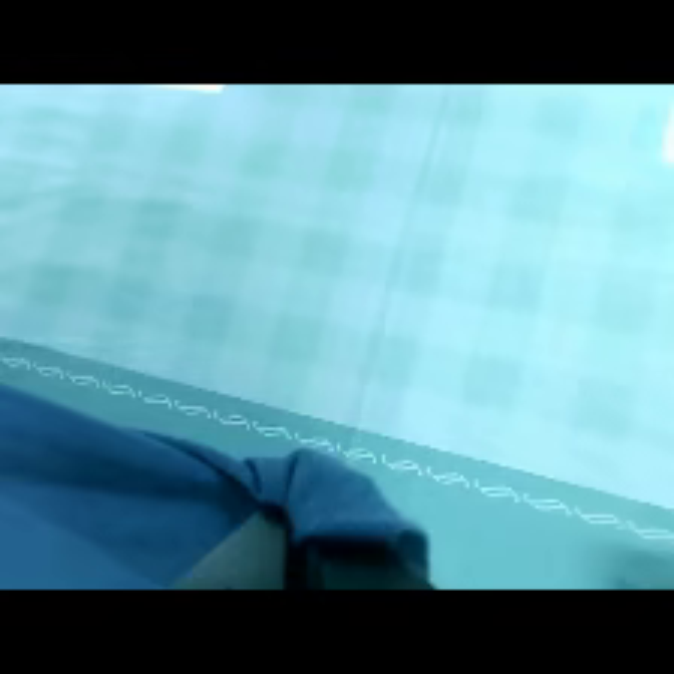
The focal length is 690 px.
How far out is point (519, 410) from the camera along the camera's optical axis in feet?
1.649

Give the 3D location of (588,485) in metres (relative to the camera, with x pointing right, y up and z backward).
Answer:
(0.205, -0.078, -0.480)

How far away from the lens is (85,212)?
2.027 feet

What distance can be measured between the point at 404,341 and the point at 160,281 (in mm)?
214

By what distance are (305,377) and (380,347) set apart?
6.4 centimetres

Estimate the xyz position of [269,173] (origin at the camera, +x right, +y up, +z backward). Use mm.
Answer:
(-20, 172, -589)

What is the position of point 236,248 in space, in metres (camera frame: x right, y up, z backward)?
(-0.047, 0.106, -0.580)

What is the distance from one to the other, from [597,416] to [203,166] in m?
0.380

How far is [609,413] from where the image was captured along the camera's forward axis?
0.488 m

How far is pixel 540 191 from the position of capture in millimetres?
535

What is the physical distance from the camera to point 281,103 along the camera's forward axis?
60.5 cm

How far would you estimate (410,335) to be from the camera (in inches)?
20.98

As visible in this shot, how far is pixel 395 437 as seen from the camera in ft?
1.702

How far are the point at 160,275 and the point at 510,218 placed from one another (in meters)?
0.289

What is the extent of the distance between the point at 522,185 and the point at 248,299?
23.4 cm

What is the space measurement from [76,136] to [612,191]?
0.462 meters

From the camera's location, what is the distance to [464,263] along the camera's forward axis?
0.535m

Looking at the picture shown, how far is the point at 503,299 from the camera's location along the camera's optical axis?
0.523 meters
